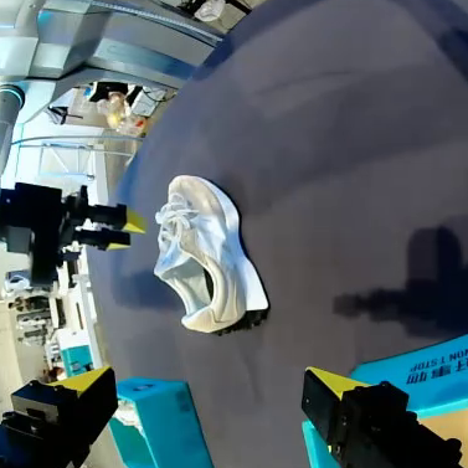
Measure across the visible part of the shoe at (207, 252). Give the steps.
Physical size ~ 14.2 cm
Opposite edges: (154, 271), (241, 241)
Apparent size = sqrt((241 - 154)**2 + (271 - 241)**2) = 92 px
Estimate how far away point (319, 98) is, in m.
0.281
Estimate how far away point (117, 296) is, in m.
0.877
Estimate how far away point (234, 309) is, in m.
0.360
